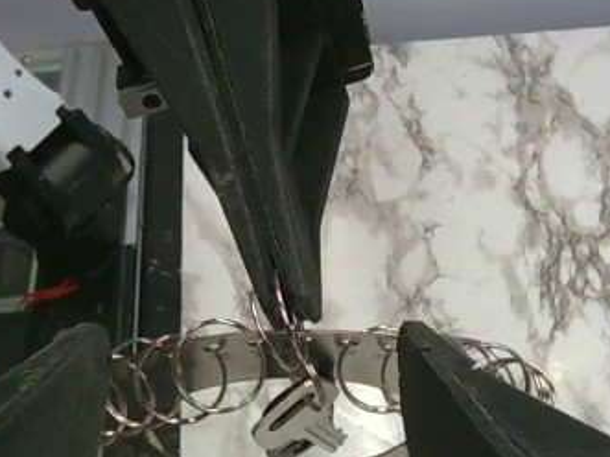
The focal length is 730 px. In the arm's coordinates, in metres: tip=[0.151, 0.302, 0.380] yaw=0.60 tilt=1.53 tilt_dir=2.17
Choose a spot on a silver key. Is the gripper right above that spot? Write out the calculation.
Silver key: pixel (293, 424)
Going straight down, the gripper lands at: (259, 428)
Gap right in the picture ~ 0.009 m
Gap up in the picture ~ 0.000 m
Picture right, in the arm's axes = (cos(yaw), sin(yaw)) = (cos(0.60), sin(0.60)) = (0.825, 0.565)
Picture up, in the arm's axes = (-sin(yaw), cos(yaw)) = (-0.565, 0.825)
Move = gap right * picture right + gap up * picture up = 0.009 * (0.825, 0.565) + 0.000 * (-0.565, 0.825) = (0.007, 0.005) m
New position = tip + move = (0.151, 0.302) + (0.007, 0.005) = (0.158, 0.307) m
Distance to move = sqrt(0.007**2 + 0.005**2) = 0.009 m
Lined up (within 0.02 m)? 0.009 < 0.02, so yes
